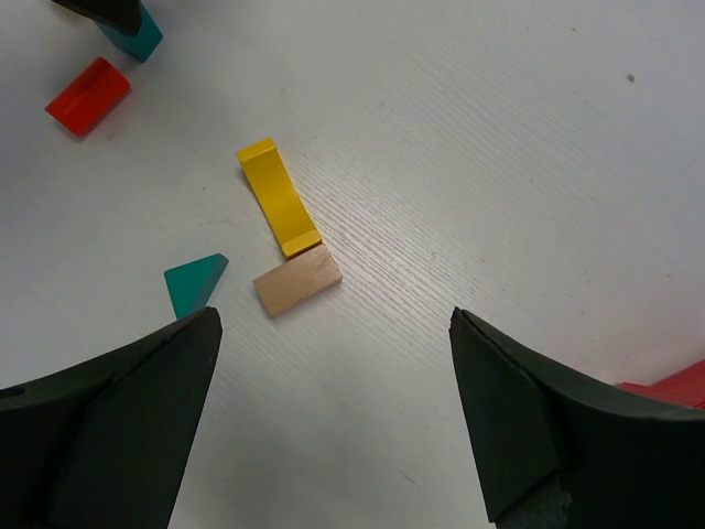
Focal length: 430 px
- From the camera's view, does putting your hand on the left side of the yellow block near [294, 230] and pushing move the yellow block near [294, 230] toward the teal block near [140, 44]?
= no
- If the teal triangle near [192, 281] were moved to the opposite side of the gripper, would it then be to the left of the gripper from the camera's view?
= no
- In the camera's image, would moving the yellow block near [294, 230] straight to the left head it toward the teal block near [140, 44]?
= yes
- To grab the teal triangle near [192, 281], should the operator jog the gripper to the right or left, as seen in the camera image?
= left
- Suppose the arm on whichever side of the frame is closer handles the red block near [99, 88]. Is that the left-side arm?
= yes
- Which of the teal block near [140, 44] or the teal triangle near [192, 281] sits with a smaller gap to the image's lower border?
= the teal triangle
